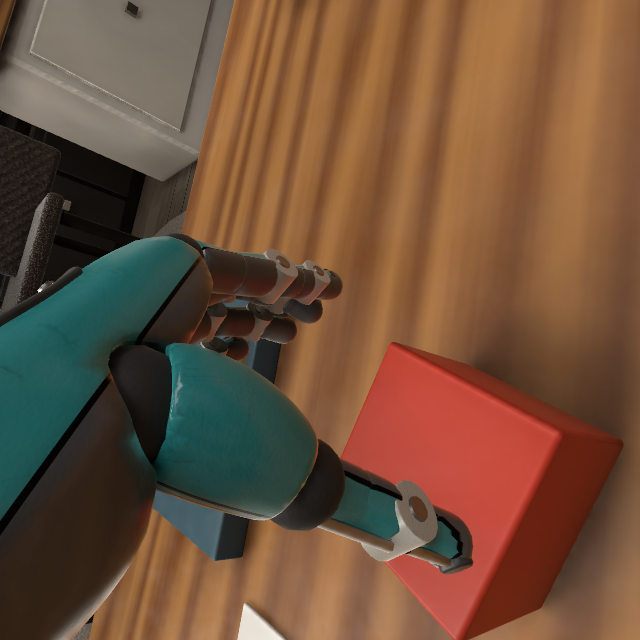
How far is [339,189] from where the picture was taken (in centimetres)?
30.5

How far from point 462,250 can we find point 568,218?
0.160 feet

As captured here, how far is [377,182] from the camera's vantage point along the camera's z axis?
277mm

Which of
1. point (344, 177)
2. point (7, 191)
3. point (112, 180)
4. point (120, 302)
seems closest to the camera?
point (120, 302)

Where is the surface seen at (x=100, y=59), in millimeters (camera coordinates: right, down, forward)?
(-790, -937, 1584)

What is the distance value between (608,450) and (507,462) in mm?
43

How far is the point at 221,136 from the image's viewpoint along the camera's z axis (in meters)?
0.492

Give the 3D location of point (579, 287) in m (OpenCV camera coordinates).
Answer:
(0.102, -0.013, 0.173)

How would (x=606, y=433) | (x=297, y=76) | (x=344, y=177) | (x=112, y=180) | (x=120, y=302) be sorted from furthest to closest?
1. (x=112, y=180)
2. (x=297, y=76)
3. (x=344, y=177)
4. (x=606, y=433)
5. (x=120, y=302)

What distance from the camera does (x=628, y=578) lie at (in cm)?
14.2

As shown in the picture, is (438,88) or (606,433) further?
(438,88)

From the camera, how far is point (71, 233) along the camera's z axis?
217.5 cm

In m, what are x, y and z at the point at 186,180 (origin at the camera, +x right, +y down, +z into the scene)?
(-0.593, -0.620, 1.957)

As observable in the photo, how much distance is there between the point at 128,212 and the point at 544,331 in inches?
101.55

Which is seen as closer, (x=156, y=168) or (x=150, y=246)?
(x=150, y=246)

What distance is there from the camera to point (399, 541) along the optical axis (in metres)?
0.077

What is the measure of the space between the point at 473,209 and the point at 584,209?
0.052 metres

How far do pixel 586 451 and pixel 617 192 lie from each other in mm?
104

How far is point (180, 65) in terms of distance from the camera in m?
1.778

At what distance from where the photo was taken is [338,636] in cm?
22.0

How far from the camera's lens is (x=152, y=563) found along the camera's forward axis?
1.259 ft

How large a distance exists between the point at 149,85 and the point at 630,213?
1920 mm

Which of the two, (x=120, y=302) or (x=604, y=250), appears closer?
(x=120, y=302)
